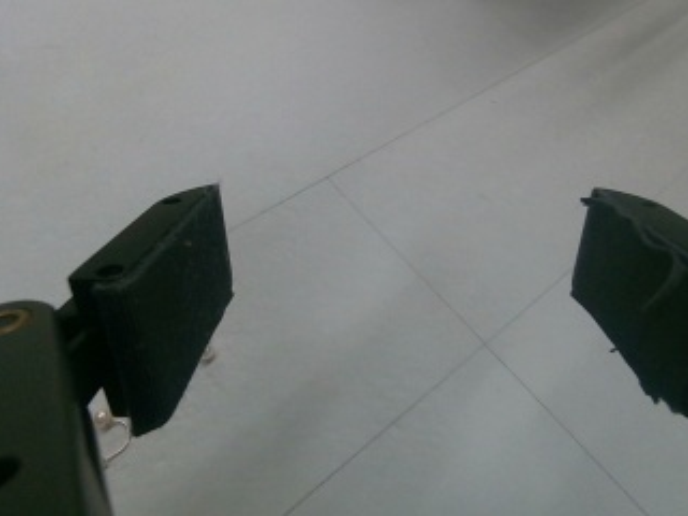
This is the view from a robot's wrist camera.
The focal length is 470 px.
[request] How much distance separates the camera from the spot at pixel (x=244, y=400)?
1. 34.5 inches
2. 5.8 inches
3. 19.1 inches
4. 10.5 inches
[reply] 2
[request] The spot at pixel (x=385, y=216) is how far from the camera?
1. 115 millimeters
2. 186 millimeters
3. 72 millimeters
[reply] 2
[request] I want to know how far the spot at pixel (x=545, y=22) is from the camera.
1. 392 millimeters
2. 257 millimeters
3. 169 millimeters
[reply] 2
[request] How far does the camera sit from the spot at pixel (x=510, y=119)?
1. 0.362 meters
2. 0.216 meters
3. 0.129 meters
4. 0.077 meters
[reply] 2
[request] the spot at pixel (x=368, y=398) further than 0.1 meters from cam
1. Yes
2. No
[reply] 1
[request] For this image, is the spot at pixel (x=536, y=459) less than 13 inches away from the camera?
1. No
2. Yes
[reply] 2
